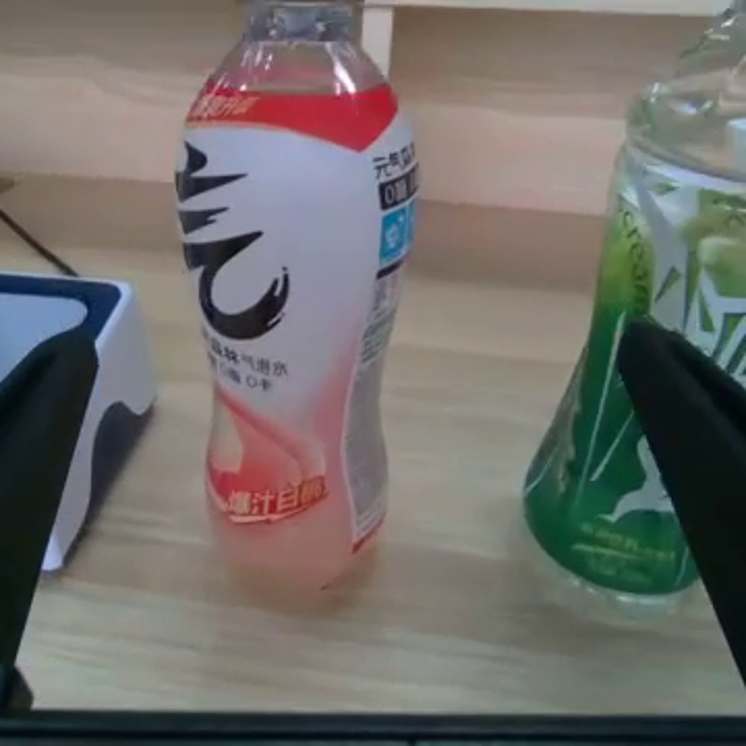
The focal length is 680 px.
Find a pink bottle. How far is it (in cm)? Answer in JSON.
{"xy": [297, 311], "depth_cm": 17.2}
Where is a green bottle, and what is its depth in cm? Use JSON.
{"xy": [709, 270], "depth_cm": 16.5}
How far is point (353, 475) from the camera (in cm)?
22.0
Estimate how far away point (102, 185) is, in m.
0.596
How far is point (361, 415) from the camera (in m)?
0.208
